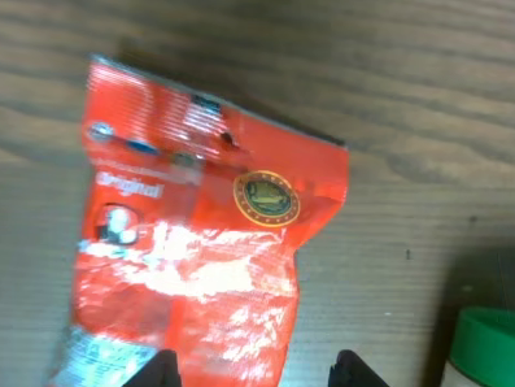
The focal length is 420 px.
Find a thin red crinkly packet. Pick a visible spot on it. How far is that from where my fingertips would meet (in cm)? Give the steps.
Where the fingertips would meet: pixel (246, 373), depth ≈ 9.5 cm
Thin red crinkly packet: pixel (219, 185), depth ≈ 16.7 cm
Ahead = object depth − fingertip depth = 16.7 − 9.5 = 7.2 cm
Right of the fingertips ≈ -1.1 cm
Down from the fingertips ≈ -4.9 cm
Distance = √(ahead² + right² + down²) = √(7.2² + (-1.1)² + (-4.9)²) = 8.8 cm
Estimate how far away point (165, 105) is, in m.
0.166
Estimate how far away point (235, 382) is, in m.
0.178
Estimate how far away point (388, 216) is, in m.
0.208
